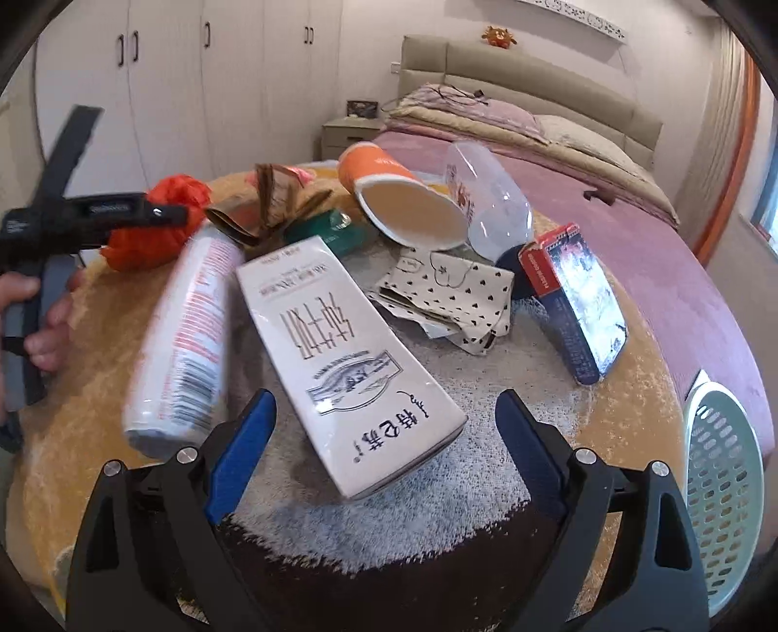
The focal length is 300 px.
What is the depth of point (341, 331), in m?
0.13
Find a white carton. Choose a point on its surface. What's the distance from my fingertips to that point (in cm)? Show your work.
Where the fingertips would meet: at (391, 398), depth ≈ 12.9 cm
White carton: at (340, 354), depth ≈ 12.4 cm
Forward = object depth − fingertip depth = 12.4 − 12.9 = -0.5 cm
Right of the fingertips ≈ -2.2 cm
Down from the fingertips ≈ -2.0 cm
Distance = √(forward² + right² + down²) = √((-0.5)² + (-2.2)² + (-2.0)²) = 3.0 cm
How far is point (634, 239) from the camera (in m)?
0.79
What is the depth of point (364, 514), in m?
0.11
